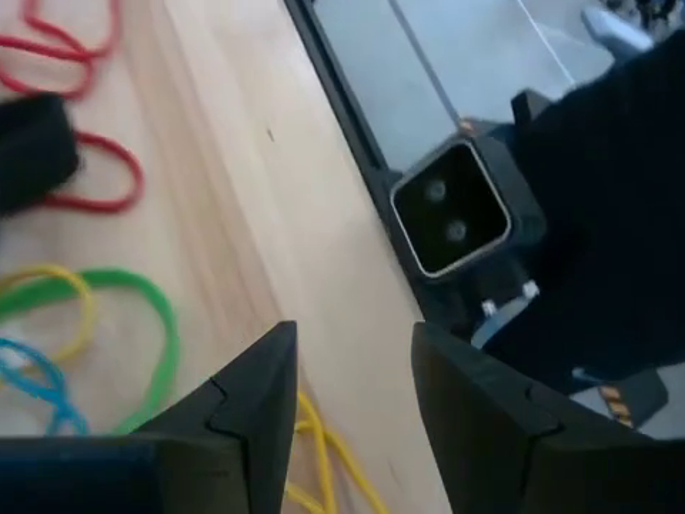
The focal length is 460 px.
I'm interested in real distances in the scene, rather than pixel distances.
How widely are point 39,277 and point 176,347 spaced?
0.131 feet

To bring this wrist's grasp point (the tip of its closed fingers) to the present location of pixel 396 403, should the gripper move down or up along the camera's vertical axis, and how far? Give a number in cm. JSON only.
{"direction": "down", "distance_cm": 3.2}

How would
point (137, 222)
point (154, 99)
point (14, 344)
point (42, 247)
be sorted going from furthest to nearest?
point (154, 99)
point (137, 222)
point (42, 247)
point (14, 344)

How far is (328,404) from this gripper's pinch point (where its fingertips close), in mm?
50

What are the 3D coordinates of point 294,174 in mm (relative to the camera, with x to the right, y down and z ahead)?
(-20, -34, 190)

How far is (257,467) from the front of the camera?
0.207ft

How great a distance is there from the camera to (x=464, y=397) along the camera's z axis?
0.079m

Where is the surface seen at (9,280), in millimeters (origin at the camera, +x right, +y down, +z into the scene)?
(-84, 6, 111)

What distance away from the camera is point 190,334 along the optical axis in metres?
0.135

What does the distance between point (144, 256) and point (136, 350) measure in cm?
3.0

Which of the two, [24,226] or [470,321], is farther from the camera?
[470,321]

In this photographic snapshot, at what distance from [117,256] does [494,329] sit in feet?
0.492

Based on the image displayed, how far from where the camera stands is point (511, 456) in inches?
2.55

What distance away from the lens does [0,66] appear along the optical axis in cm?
13.9

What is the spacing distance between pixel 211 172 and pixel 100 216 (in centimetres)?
4.5

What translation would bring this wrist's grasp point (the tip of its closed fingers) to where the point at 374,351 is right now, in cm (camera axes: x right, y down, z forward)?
(0.8, 1.5, 6.1)

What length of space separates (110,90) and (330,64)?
0.394ft

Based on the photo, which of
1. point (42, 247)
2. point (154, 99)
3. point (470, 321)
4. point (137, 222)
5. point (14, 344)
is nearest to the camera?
point (14, 344)

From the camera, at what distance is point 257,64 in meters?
0.210

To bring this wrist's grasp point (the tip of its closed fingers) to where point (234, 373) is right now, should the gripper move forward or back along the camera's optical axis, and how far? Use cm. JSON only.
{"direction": "back", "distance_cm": 3.4}

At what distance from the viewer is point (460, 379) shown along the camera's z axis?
80 millimetres

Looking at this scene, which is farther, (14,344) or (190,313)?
(190,313)

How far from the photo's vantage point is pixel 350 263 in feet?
0.608

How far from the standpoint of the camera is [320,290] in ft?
0.558

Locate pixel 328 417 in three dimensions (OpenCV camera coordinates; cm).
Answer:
(-0.5, 5.2, 14.8)

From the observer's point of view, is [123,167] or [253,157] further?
[253,157]

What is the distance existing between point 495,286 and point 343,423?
0.259ft
